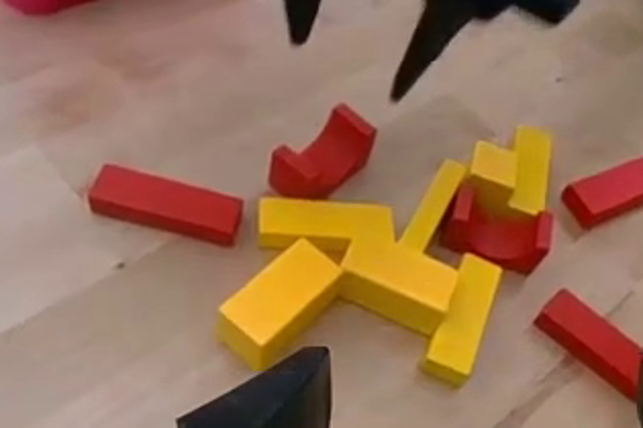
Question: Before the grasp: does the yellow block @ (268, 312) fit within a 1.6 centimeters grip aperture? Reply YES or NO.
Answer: NO.

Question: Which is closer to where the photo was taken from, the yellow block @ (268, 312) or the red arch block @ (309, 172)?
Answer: yellow block

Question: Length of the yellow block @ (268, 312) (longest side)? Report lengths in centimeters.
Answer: 6.6

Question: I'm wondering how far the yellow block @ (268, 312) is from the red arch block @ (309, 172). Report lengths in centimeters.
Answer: 9.9

